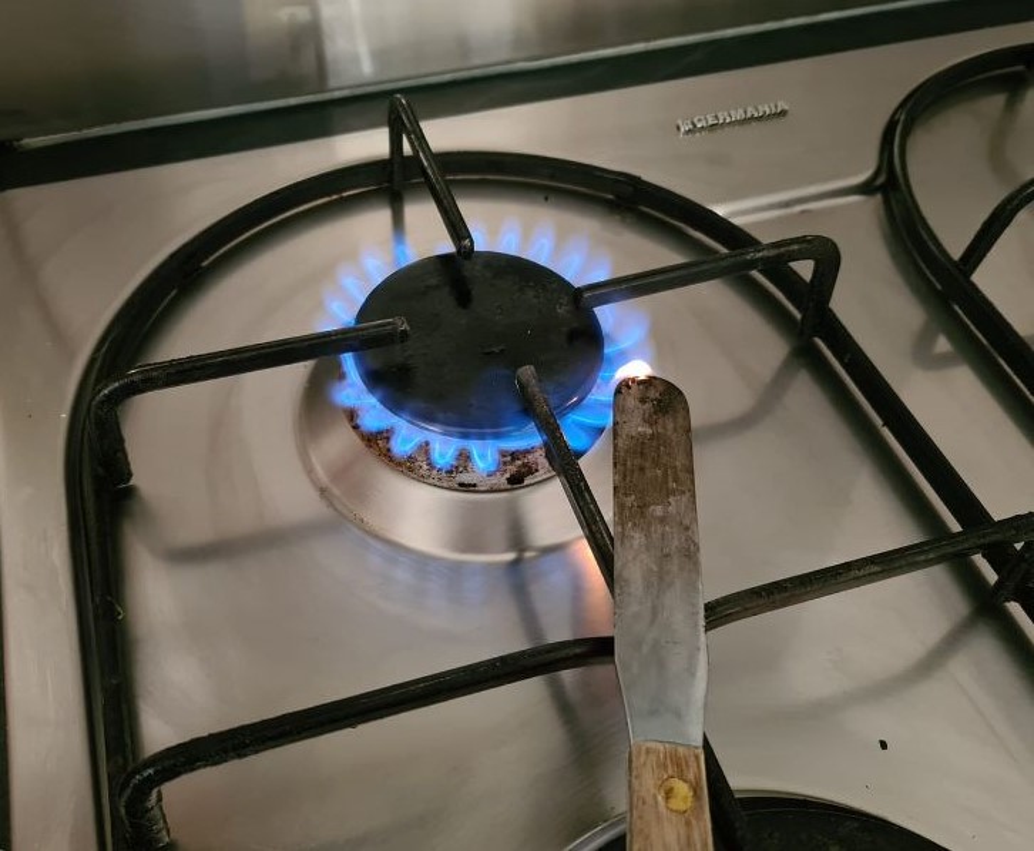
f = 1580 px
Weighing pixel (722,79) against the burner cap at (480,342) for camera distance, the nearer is the burner cap at (480,342).
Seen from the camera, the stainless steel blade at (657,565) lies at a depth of 48.8 cm.
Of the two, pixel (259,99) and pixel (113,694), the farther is pixel (259,99).
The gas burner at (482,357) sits 57.3 cm from the camera.
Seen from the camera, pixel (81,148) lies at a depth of 66.0 cm.
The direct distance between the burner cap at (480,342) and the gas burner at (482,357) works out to 0.7 cm.
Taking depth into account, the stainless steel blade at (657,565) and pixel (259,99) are 31.0 cm apart.
